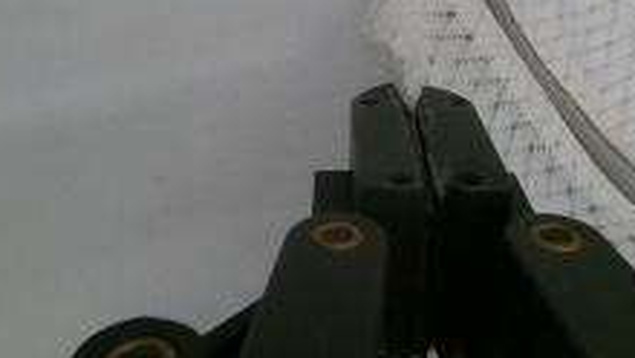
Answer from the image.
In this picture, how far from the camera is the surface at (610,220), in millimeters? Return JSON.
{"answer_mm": 160}
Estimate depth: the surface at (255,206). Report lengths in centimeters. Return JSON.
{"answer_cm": 15.2}
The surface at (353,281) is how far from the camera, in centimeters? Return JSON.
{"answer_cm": 6.6}
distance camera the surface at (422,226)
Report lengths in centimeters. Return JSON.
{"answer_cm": 8.0}
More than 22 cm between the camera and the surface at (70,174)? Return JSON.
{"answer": false}
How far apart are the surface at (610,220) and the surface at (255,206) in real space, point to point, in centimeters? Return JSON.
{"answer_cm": 9.1}
